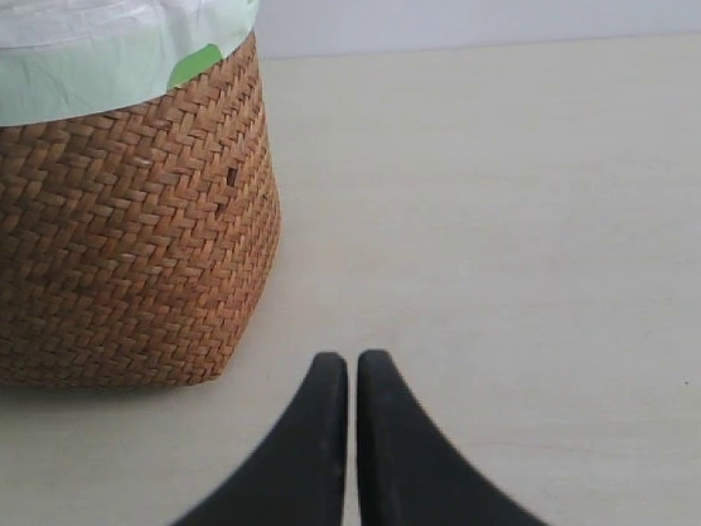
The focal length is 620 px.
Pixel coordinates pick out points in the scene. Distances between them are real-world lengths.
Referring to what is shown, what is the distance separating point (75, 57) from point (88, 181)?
0.049 m

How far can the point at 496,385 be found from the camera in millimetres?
316

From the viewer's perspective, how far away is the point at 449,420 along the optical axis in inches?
11.90

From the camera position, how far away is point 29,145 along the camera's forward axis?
22.5 centimetres

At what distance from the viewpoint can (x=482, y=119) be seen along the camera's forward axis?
525 millimetres

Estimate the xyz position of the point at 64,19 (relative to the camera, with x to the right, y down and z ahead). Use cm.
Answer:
(-9.5, -8.1, 20.5)

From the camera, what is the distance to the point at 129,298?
0.275m

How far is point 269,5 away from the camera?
0.631 m

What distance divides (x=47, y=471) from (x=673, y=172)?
0.430m

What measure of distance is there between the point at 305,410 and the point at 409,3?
60.5 cm

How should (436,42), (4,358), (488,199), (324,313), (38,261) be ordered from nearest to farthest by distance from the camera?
(38,261)
(4,358)
(324,313)
(488,199)
(436,42)

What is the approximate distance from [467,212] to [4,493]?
0.305 meters

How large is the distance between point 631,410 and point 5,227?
0.934 ft

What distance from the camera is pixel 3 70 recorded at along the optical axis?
8.01 inches

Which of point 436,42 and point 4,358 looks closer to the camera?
point 4,358

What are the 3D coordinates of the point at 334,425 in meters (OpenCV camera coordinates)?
(-0.002, 0.023, 0.090)

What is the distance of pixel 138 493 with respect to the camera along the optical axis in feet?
0.927

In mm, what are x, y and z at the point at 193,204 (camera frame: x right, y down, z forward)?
(-69, -26, 274)

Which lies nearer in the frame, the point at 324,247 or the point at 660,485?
the point at 660,485

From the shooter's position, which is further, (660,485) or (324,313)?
(324,313)

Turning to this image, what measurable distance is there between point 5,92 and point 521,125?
401 millimetres

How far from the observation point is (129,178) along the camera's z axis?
24.6cm

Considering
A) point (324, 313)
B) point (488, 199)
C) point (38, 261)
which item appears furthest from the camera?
point (488, 199)
